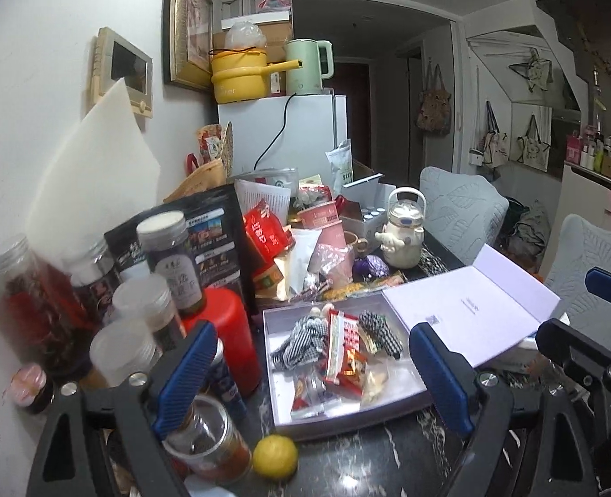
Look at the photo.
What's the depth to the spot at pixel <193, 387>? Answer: Roughly 0.085 metres from the viewpoint.
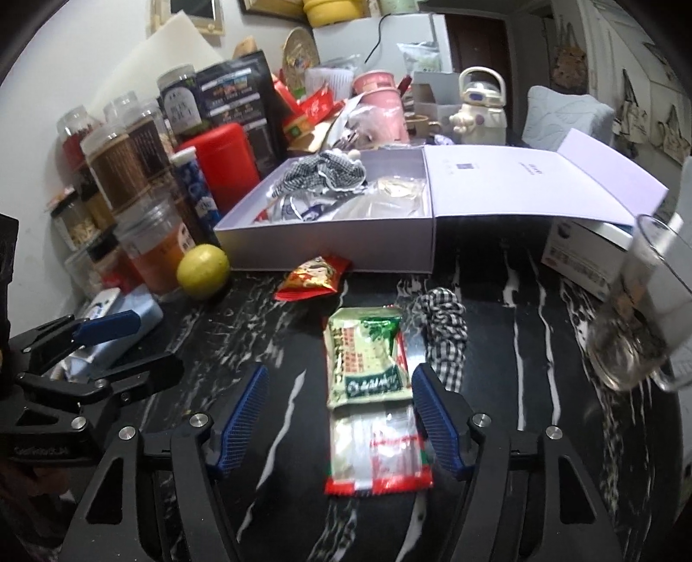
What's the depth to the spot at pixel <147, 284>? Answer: Roughly 0.262 metres from the viewpoint.
